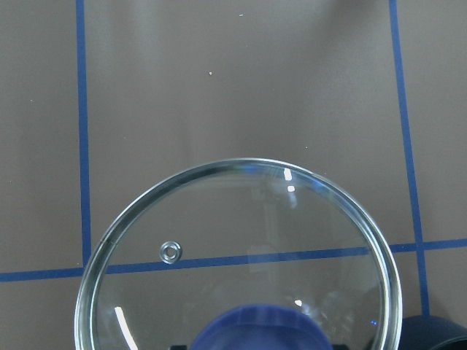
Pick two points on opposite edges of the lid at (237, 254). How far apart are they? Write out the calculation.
Physical span: about 18.3 cm
Endpoints: (93, 254), (390, 254)
Span in pixels = 390 - 93 = 297 px
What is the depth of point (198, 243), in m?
0.40
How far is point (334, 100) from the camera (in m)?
0.43
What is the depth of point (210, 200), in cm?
39.8
